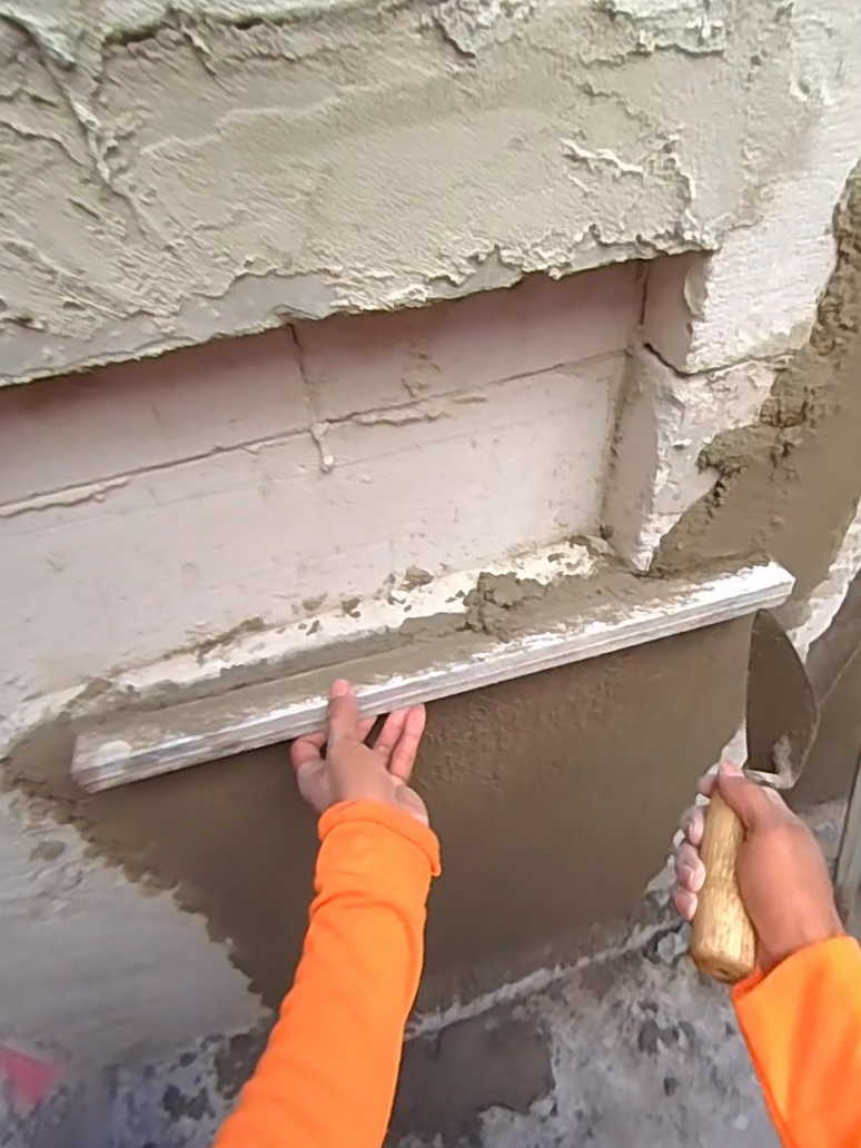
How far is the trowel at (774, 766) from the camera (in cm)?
45.9
